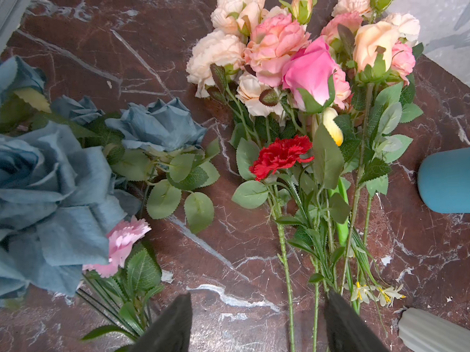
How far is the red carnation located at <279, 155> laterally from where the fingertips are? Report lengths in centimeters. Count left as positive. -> -2.1
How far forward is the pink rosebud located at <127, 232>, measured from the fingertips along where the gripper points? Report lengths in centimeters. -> 7.1
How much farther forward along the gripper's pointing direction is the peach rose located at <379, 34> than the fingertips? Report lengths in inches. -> 8.3
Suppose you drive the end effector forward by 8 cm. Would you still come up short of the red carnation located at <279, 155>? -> yes
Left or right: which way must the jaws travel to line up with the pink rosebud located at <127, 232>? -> left
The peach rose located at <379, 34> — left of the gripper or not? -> no
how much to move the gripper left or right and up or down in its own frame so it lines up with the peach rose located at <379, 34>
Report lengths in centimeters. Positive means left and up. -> (-13.2, 12.3)
